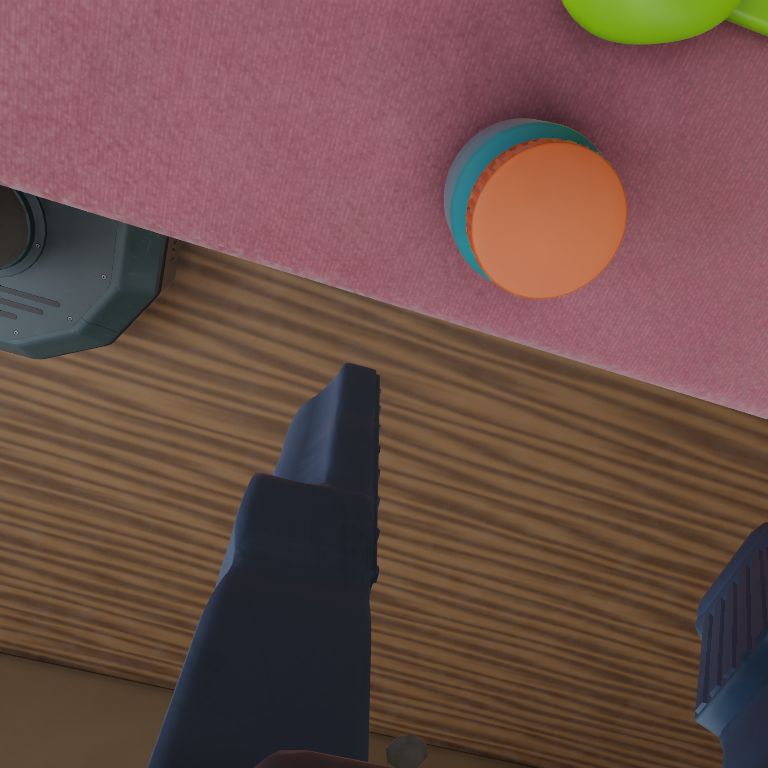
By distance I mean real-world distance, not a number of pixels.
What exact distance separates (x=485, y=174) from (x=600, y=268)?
0.070 m

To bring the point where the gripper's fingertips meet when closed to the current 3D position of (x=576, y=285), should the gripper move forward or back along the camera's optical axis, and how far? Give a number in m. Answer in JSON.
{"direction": "forward", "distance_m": 0.135}

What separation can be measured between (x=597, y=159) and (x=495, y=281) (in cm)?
6.8

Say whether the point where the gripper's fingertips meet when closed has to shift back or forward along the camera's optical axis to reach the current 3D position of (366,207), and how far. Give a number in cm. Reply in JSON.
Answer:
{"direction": "forward", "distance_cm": 20.9}

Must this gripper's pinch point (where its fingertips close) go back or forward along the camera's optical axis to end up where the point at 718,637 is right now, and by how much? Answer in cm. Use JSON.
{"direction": "back", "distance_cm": 2.4}

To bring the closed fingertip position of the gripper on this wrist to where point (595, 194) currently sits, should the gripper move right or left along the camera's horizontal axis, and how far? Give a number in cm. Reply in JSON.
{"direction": "right", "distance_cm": 10.0}

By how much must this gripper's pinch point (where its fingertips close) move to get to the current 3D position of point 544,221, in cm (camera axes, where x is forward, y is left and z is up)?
(12.2, -7.8, 8.5)

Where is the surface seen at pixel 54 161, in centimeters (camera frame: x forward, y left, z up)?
(35.1, 19.5, 13.1)

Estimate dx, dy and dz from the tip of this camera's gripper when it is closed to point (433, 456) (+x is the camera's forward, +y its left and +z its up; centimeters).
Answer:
(118.7, -11.6, -15.3)

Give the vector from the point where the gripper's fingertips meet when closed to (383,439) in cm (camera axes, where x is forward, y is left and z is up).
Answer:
(116.9, -0.4, -11.3)

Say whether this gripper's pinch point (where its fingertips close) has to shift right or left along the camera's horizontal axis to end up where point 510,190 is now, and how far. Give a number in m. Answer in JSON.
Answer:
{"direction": "right", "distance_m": 0.062}

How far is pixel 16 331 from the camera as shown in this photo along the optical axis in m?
1.002

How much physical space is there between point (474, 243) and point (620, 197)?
6.7cm

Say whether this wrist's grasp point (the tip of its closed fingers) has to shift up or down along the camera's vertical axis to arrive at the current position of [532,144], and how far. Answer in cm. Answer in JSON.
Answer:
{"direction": "up", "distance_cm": 11.8}

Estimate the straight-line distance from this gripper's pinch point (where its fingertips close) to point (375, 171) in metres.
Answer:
0.242

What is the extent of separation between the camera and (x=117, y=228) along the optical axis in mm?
925

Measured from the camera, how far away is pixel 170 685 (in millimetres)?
1692

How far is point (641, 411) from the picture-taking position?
127.8 centimetres

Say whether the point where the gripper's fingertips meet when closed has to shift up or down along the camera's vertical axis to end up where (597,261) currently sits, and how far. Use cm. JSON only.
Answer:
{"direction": "up", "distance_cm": 6.9}

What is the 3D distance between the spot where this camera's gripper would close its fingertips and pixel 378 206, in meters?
0.240
